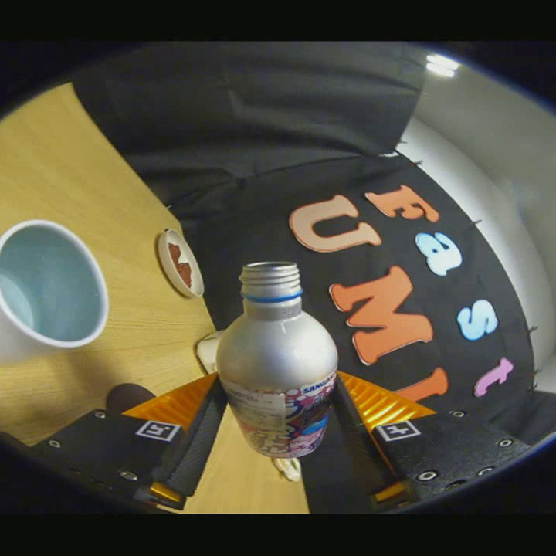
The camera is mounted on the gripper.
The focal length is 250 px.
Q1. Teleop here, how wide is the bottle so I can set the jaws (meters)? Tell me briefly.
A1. Probably around 0.059 metres.

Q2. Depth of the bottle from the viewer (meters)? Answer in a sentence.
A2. Its depth is about 0.107 metres.

